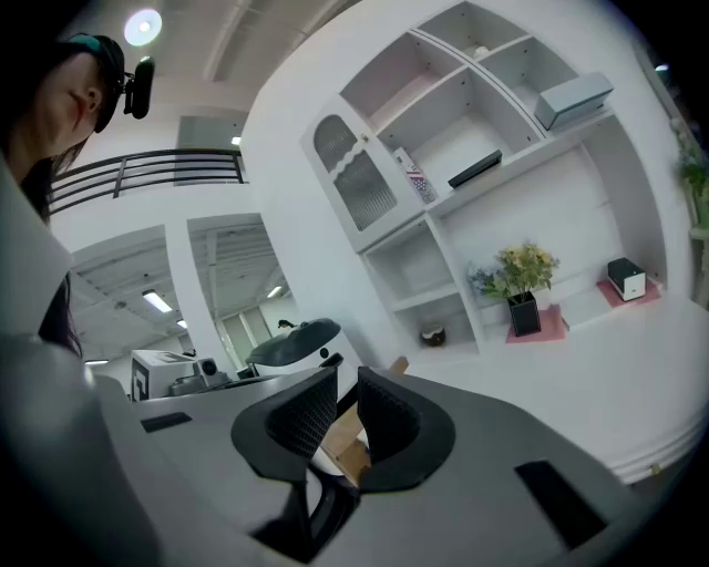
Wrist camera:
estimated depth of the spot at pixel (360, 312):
110.7cm
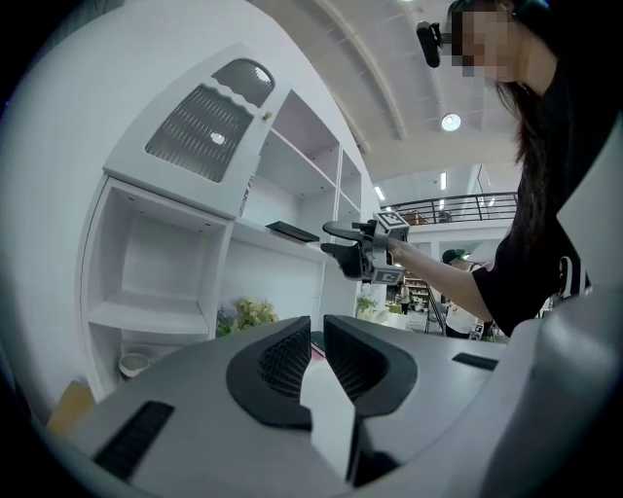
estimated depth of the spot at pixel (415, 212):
409.8cm
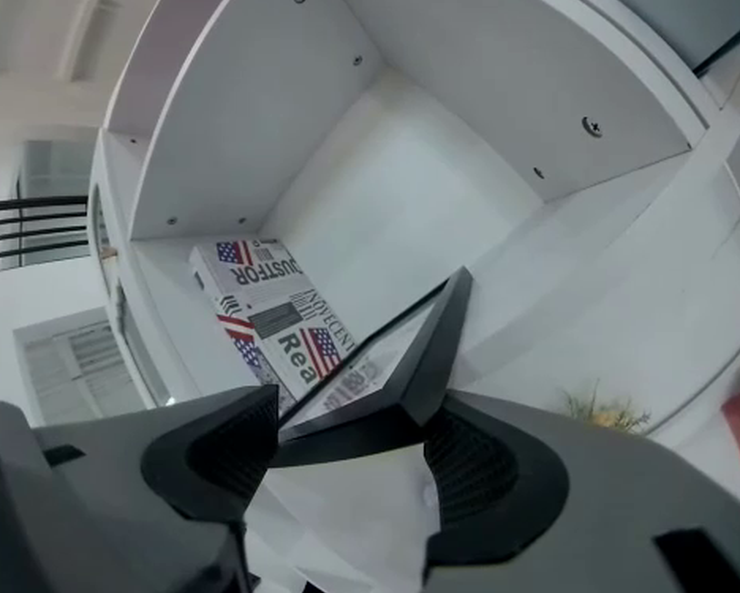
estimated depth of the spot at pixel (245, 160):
28.2cm
